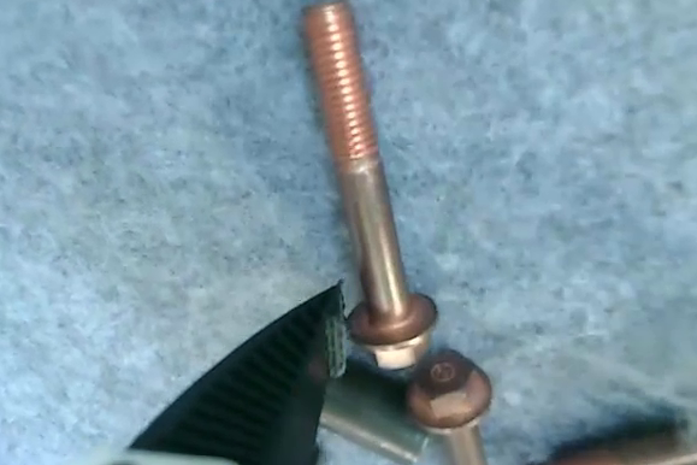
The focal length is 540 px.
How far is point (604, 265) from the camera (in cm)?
11.3
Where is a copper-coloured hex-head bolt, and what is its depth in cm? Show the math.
Pixel: (391, 323)
Opposite edges: (343, 1), (400, 368)
Size in pixels = sqrt((400 - 343)**2 + (368 - 1)**2) = 371 px
Physical size ~ 7.6 cm
Distance = focal length * physical size / size in pixels = 540 * 7.6 / 371 = 11.1 cm
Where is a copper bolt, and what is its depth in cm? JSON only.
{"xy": [614, 464], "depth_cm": 13.2}
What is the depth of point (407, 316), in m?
0.118
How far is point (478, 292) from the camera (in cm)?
12.2
